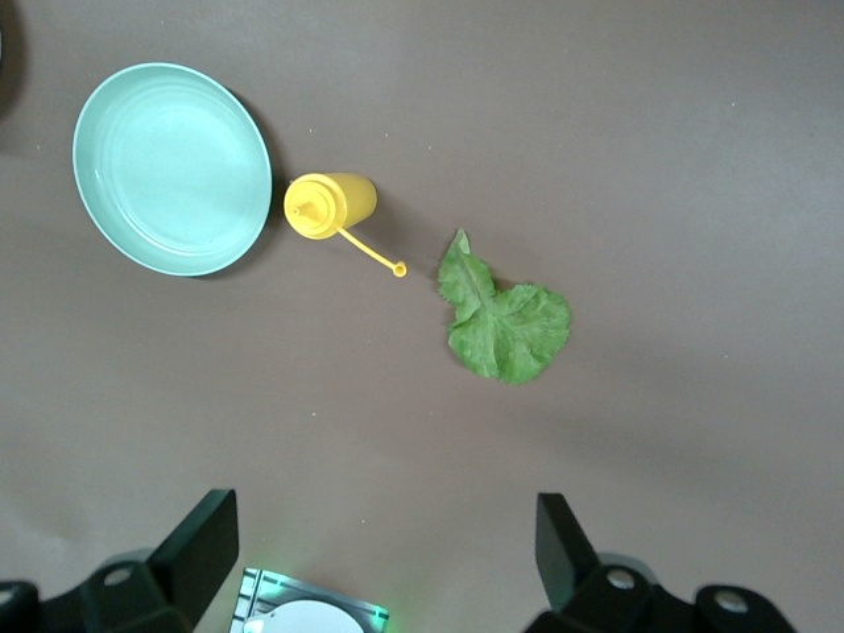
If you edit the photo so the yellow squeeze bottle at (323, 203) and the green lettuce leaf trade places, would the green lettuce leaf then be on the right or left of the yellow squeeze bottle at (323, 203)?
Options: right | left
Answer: left
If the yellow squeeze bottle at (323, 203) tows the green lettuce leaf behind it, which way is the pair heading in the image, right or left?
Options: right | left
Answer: left
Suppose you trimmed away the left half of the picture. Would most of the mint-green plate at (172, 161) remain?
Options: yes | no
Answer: no
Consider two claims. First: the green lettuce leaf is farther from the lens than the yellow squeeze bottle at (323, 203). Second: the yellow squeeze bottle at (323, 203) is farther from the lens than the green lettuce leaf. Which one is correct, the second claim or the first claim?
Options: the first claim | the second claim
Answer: the first claim
